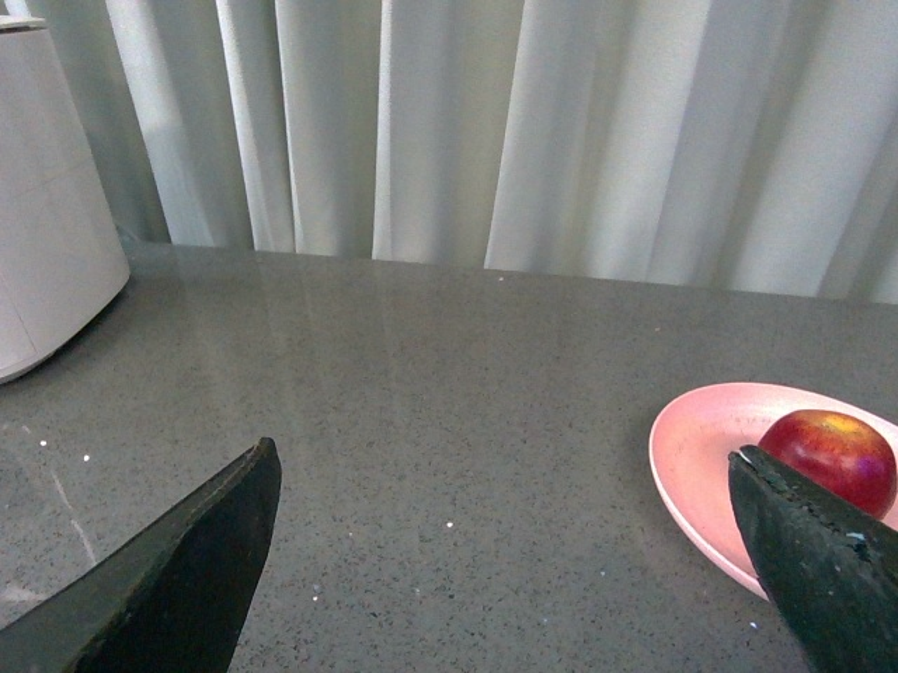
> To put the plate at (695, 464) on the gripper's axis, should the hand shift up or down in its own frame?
Go down.
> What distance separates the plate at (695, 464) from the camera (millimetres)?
Around 427 millimeters.
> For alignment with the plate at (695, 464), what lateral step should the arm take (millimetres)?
My estimate is 181 millimeters right.
